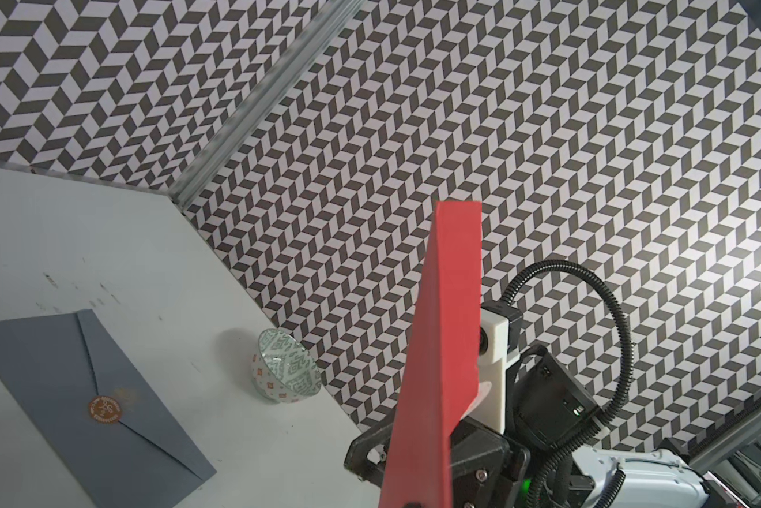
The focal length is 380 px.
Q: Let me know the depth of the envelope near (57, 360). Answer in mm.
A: 378 millimeters.
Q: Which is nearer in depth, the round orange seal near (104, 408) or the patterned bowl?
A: The round orange seal.
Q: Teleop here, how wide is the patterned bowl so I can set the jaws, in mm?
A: 104 millimeters.
